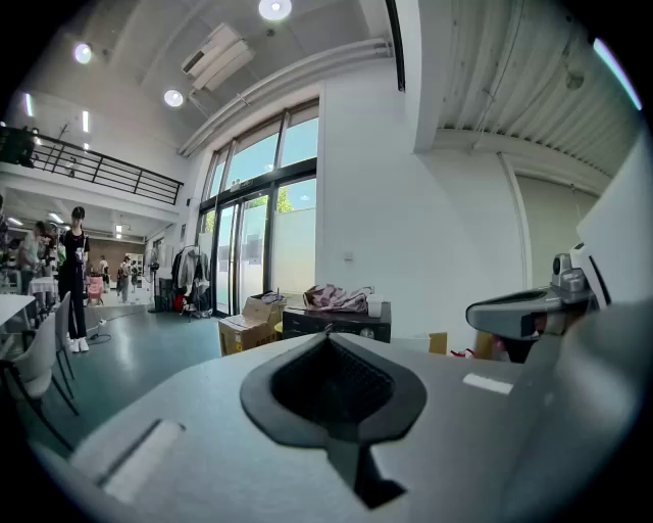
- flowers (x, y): No flowers in view
- machine pixel: (337, 322)
